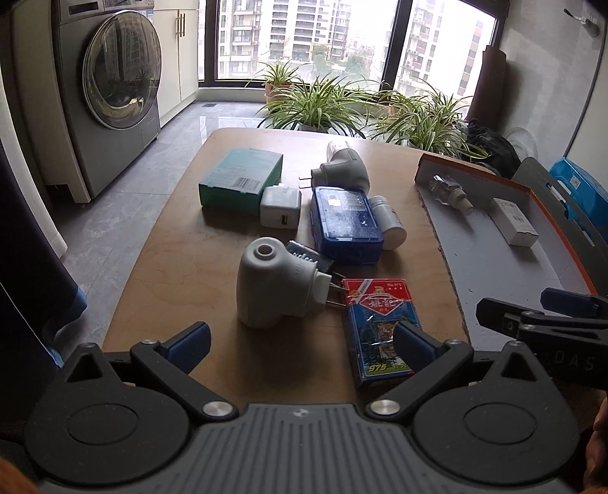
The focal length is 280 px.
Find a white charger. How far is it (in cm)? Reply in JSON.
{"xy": [280, 207], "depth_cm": 26.6}
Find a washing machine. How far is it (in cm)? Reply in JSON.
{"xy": [110, 84], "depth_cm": 66.3}
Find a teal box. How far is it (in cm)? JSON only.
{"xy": [241, 177], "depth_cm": 28.9}
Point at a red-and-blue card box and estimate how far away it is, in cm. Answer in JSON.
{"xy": [378, 327], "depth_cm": 19.7}
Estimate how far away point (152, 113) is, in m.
1.031
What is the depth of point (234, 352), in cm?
19.1
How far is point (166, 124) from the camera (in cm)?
130.9
